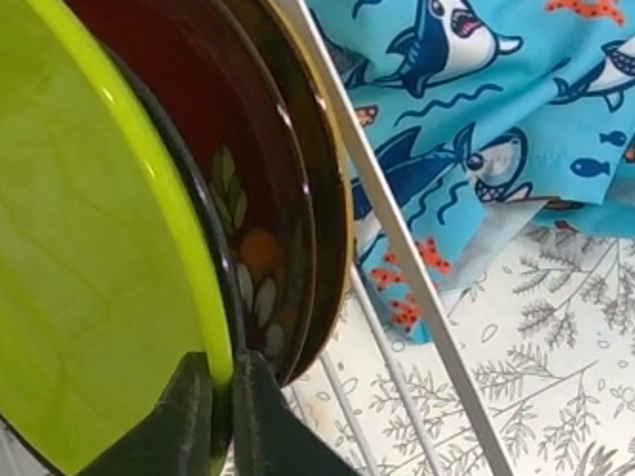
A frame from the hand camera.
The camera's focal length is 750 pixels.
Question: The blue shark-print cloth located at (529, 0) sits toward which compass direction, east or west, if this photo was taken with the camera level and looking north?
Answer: east

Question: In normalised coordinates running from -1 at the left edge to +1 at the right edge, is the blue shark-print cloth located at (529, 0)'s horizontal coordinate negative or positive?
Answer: positive

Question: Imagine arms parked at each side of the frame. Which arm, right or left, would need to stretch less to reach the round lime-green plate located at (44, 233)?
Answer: left

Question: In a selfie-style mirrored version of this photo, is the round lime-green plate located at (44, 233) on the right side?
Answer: yes

